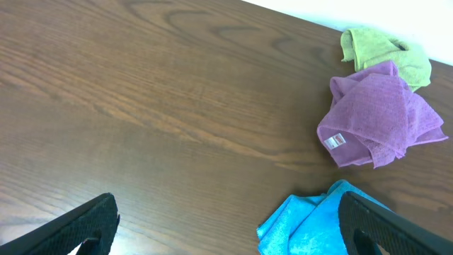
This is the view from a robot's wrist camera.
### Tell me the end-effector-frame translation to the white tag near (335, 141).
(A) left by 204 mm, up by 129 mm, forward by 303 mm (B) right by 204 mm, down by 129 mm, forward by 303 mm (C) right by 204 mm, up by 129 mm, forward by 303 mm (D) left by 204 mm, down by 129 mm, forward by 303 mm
B

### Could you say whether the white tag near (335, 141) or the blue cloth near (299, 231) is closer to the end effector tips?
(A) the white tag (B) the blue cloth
B

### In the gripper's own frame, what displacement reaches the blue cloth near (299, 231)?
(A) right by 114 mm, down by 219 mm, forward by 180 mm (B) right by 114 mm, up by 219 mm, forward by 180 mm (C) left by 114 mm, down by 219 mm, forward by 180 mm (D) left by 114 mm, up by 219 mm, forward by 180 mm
A

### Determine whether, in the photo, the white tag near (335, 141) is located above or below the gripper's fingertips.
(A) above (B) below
A

